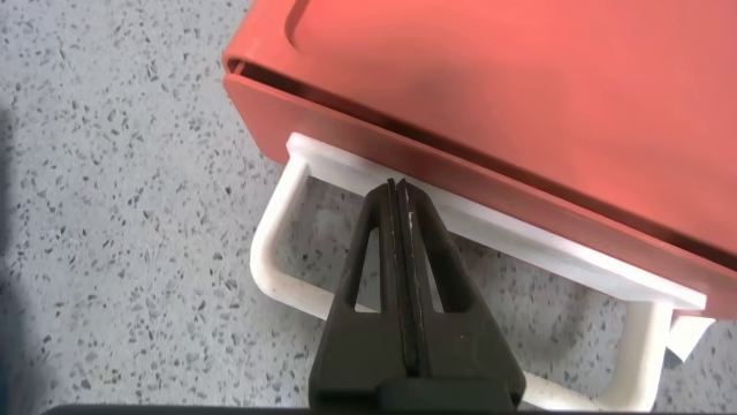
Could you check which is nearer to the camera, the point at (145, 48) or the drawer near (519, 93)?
The drawer near (519, 93)

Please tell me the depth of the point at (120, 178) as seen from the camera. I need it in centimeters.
17.3 centimeters

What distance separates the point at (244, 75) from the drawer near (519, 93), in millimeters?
84 millimeters

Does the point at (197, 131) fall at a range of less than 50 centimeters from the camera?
Yes

